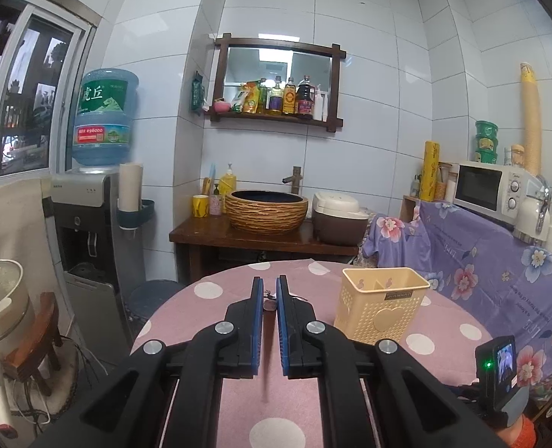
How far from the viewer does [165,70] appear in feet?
2.46

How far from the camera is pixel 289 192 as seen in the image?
4.305 ft

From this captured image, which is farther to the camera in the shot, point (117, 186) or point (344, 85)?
point (344, 85)

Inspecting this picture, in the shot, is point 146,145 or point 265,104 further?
point 265,104

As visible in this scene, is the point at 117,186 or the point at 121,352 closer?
the point at 117,186

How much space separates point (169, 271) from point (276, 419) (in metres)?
0.91

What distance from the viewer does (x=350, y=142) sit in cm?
126.2

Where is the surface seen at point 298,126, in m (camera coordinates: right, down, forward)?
(0.130, -0.549, 1.229)

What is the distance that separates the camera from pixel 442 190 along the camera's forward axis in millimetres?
1090

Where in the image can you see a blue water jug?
(105, 118)

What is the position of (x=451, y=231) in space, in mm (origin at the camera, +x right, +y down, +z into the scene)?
(845, 36, 879)

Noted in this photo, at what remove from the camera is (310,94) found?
3.567 feet

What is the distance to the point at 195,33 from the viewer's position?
0.74m

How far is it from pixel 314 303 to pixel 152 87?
1021 mm

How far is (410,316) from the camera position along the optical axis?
1.037ft

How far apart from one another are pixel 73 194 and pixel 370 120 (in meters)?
1.53

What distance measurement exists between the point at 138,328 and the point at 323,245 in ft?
2.72

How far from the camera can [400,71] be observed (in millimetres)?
1130
